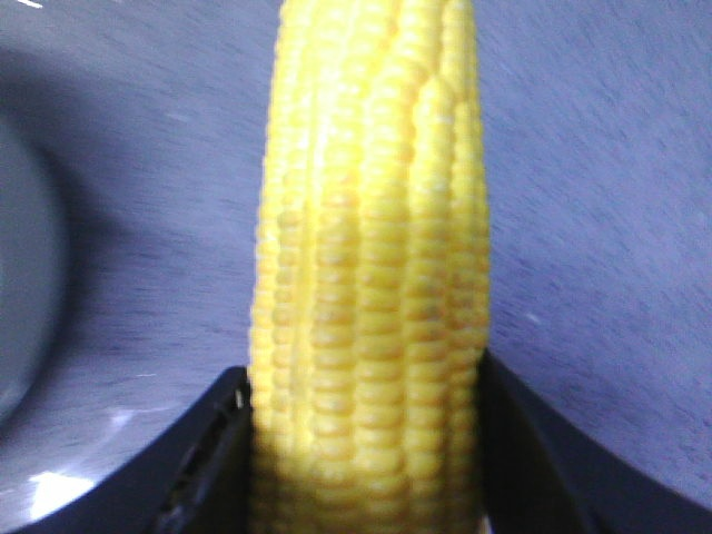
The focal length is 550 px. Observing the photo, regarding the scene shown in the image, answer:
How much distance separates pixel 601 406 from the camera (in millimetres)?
298

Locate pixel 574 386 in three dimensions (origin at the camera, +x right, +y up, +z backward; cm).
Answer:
(12.1, -7.2, -30.1)

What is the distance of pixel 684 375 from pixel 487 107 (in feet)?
0.631

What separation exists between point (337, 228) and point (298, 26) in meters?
0.042

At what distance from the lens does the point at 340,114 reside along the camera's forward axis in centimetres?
9.3

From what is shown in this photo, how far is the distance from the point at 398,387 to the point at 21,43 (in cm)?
38.4

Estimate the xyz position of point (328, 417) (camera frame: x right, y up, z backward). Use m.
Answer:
(-0.004, -0.026, -0.086)

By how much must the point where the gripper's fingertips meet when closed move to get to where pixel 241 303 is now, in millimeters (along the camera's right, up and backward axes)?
(-66, 4, -197)

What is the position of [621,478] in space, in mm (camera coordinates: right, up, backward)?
(34, -29, -71)

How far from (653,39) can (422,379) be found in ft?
1.212

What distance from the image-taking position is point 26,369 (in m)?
0.252

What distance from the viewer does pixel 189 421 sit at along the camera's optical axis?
0.286 ft

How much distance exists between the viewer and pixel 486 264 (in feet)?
0.345

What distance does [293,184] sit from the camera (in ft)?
0.312

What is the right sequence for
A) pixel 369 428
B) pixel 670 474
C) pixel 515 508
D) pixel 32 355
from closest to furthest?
pixel 515 508, pixel 369 428, pixel 32 355, pixel 670 474

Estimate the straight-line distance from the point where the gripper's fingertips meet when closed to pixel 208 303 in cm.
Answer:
21.5

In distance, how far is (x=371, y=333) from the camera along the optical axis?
89 millimetres

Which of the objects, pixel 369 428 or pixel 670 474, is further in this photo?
pixel 670 474

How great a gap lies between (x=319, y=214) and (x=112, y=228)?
271 millimetres

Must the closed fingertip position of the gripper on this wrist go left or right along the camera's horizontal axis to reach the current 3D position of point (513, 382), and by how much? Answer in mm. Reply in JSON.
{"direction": "right", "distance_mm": 24}

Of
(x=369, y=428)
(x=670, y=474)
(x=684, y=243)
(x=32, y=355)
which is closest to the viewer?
(x=369, y=428)

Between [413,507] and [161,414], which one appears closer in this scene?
[413,507]

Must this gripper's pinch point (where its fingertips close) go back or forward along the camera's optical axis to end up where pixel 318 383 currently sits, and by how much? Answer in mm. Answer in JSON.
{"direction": "back", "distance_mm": 29}

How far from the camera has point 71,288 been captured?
315mm

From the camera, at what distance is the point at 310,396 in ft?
0.288

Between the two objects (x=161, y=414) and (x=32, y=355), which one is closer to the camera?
(x=32, y=355)

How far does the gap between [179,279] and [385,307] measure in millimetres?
251
